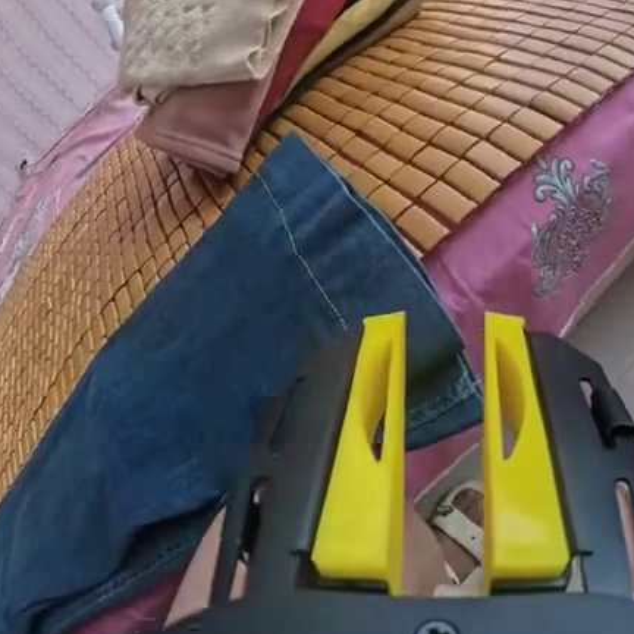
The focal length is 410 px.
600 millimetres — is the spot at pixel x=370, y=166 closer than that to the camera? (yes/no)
Yes
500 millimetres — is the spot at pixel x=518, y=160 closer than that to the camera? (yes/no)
Yes
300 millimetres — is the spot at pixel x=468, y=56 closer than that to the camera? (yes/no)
No
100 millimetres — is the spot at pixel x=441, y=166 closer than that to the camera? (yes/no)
No
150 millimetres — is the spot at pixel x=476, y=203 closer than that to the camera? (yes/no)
No
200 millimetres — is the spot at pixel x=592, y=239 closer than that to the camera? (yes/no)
No
